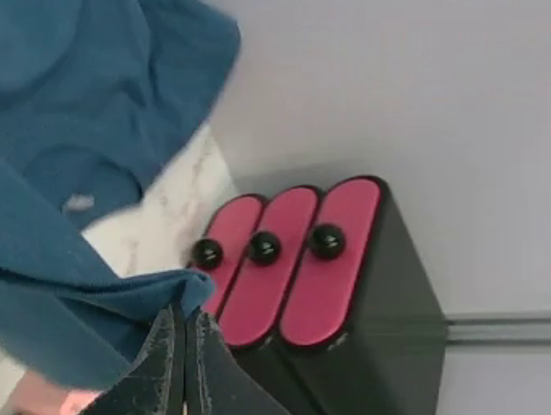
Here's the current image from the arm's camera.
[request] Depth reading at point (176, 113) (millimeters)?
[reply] 572
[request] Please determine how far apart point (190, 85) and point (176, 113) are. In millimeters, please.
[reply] 32
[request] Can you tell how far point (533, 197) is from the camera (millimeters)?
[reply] 575
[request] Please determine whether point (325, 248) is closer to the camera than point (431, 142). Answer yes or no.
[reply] Yes.
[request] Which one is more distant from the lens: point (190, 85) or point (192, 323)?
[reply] point (190, 85)
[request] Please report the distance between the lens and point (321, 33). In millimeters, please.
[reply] 566
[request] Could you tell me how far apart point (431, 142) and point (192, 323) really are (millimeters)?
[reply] 478
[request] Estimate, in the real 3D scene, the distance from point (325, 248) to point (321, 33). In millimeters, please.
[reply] 192
